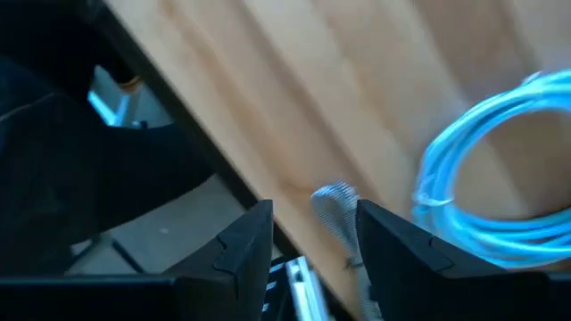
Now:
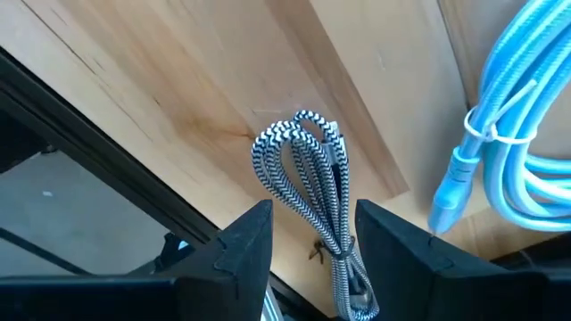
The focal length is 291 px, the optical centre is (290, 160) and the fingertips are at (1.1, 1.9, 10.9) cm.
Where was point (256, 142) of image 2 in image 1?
[314, 193]
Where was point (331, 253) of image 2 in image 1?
[354, 264]
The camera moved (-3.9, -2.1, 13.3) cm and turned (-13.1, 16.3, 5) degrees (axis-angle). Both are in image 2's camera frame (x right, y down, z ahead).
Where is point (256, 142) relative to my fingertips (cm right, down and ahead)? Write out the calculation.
Match in image 1: (314, 193)
Lens distortion: small
Without the rotation = (314, 193) rotated by (13.1, -16.3, -5) degrees = (230, 127)
Shift in x = 230 − 256 = -26 px
Pixels from centre = 230 − 290 = -60 px
Depth = (focal length × move right − pixels from centre × move ahead) ÷ shift = (291 × (-3.9) − (-60) × 13.3) ÷ (-26) = (-1134.9 − (-798)) ÷ (-26) = -336.9 ÷ (-26) = 13.0 cm
Right of the camera = (x − centre x) × depth ÷ focal length = (256 − 290) × 13.0 ÷ 291 = -1.5 cm
Down from the camera = (y − centre y) × depth ÷ focal length = (142 − 160) × 13.0 ÷ 291 = -0.8 cm
From the fingertips = (right, down, depth) − fingertips = (-1.5, -0.8, 13.0) − (1.1, 1.9, 10.9) = (-2.6, -2.7, 2.1) cm
Would closing now pinch that exact spot? no
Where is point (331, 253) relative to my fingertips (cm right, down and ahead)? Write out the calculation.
Match in image 1: (354, 264)
Lens distortion: small
Without the rotation = (354, 264) rotated by (13.1, -16.3, -5) degrees = (274, 190)
Shift in y = 190 − 253 = -63 px
Pixels from centre = 190 − 160 = 30 px
Depth = (focal length × move down − pixels from centre × move ahead) ÷ shift = (291 × (-2.1) − 30 × 13.3) ÷ (-63) = (-611.1 − 399) ÷ (-63) = -1010.1 ÷ (-63) = 16.0 cm
Right of the camera = (x − centre x) × depth ÷ focal length = (331 − 290) × 16.0 ÷ 291 = 2.3 cm
Down from the camera = (y − centre y) × depth ÷ focal length = (253 − 160) × 16.0 ÷ 291 = 5.1 cm
From the fingertips = (right, down, depth) − fingertips = (2.3, 5.1, 16.0) − (1.1, 1.9, 10.9) = (1.2, 3.2, 5.1) cm
Would closing now pinch that exact spot? no
